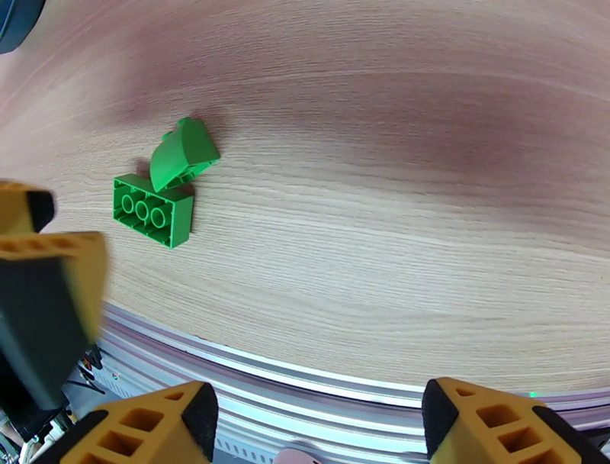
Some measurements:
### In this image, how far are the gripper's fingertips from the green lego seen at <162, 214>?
0.156 meters.

